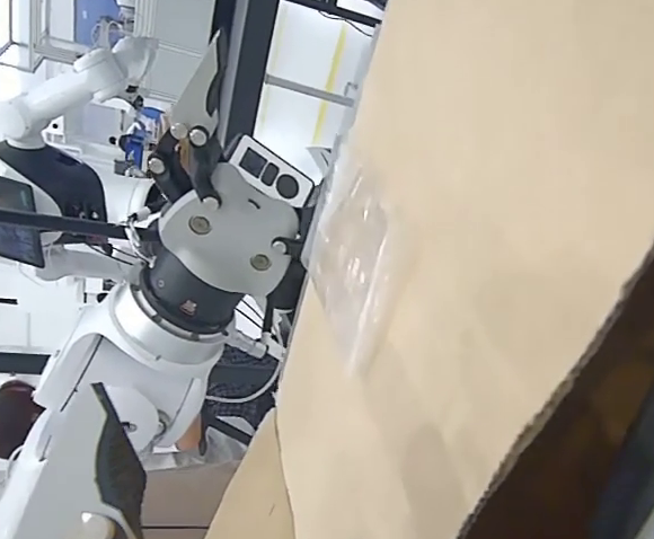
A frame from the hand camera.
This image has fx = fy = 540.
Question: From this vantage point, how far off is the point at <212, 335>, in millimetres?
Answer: 347

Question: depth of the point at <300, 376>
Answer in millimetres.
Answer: 186

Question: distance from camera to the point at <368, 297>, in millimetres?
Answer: 142

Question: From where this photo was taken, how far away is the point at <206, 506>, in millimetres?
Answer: 739

